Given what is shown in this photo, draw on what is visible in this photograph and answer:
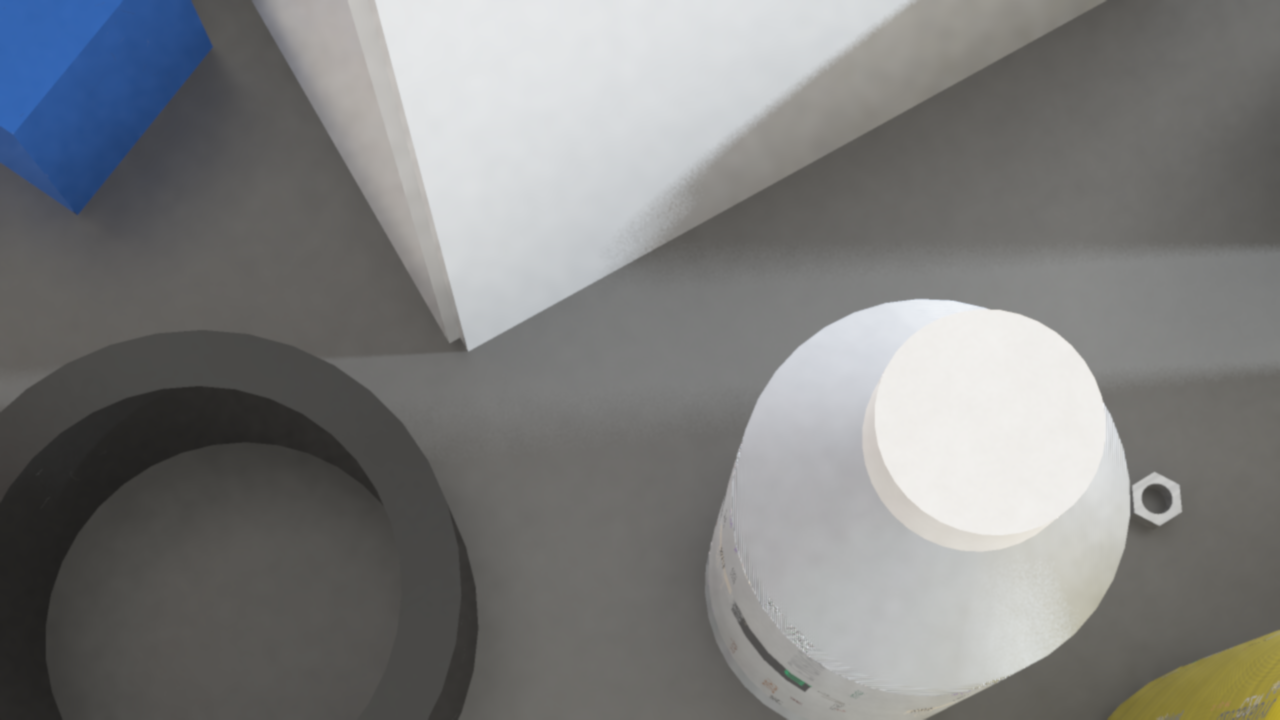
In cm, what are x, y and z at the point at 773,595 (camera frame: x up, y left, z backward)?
(-3.5, -2.0, -29.4)

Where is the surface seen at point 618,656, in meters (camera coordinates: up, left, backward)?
(-0.059, 0.004, -0.395)

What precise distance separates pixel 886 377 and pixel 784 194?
6.64 inches

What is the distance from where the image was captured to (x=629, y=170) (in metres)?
0.361

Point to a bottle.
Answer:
(915, 513)

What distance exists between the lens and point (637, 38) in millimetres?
305

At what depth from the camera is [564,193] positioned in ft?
1.157

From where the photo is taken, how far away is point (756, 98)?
1.191 ft

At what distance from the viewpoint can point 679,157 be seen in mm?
370

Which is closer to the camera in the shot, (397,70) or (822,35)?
(397,70)

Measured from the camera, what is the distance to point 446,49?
271mm

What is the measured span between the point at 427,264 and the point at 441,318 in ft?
0.120

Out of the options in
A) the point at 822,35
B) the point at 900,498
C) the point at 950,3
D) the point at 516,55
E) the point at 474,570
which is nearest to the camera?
the point at 900,498

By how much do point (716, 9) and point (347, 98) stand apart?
0.064m

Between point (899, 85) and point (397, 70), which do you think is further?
point (899, 85)

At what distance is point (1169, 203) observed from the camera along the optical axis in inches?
16.59

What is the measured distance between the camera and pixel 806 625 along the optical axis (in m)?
0.292

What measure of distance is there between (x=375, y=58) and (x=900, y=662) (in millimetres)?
115
